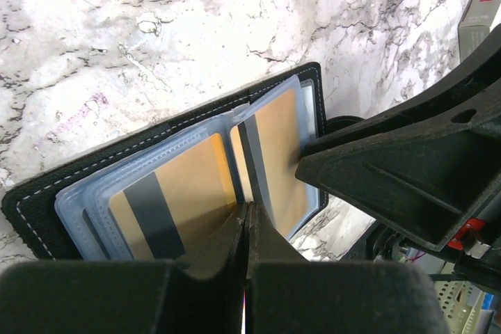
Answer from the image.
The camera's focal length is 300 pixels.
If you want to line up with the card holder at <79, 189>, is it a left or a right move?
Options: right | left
left
